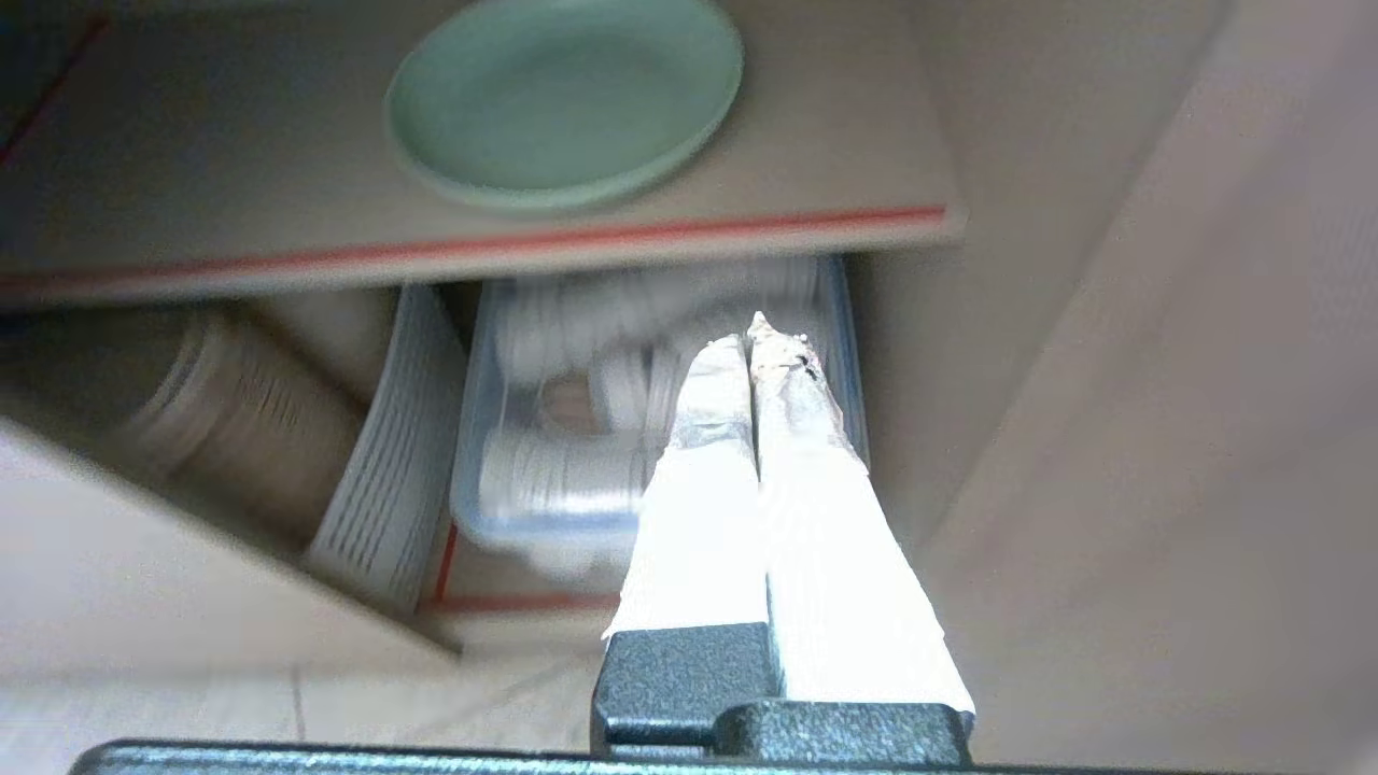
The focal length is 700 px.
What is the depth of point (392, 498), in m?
0.636
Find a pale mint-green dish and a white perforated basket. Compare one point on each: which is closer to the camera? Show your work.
Pale mint-green dish: pixel (562, 95), depth ≈ 42.3 cm
White perforated basket: pixel (370, 547), depth ≈ 59.1 cm
Depths: 42.3 < 59.1
Closer: pale mint-green dish
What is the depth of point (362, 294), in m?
0.634
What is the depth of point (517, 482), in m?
0.518
